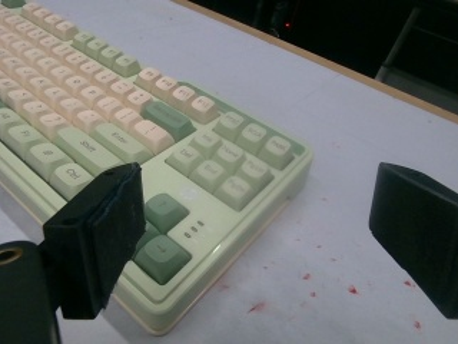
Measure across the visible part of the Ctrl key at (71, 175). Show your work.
Real size ≈ 1.7 cm
Opposite edges: (57, 190), (80, 167)
Size in the image = √((80 - 57)² + (190 - 167)²) = 33 px
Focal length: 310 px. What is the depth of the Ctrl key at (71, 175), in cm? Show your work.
Distance from the camera = focal length · real size / size in the image = 310 · 1.7 / 33 = 16.0 cm
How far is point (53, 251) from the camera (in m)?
0.064
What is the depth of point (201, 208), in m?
0.171
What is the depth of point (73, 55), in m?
0.254
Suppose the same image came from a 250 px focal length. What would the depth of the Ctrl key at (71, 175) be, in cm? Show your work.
Distance from the camera = focal length · real size / size in the image = 250 · 1.7 / 33 = 12.9 cm
